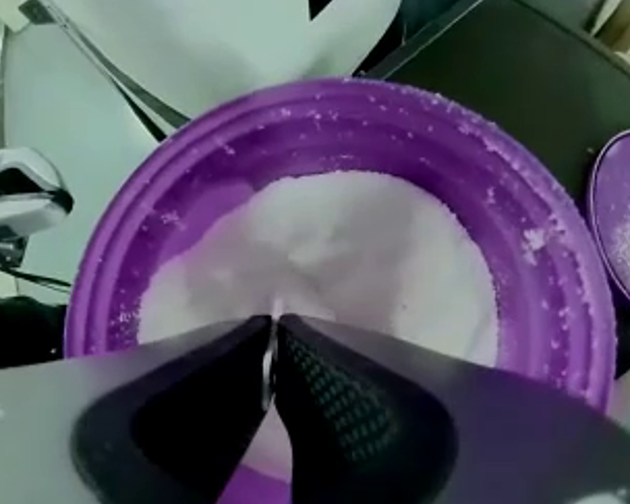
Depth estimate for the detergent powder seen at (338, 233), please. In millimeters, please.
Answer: Roughly 153mm from the viewpoint.
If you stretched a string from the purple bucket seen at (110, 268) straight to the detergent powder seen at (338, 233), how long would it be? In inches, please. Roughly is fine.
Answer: They're about 4in apart.
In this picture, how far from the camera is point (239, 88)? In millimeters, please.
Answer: Somewhere near 339mm.
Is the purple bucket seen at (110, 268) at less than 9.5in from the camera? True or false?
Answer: True.
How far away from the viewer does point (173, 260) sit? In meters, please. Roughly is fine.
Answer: Roughly 0.14m from the viewpoint.
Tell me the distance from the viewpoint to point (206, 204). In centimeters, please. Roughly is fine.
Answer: Roughly 13cm.
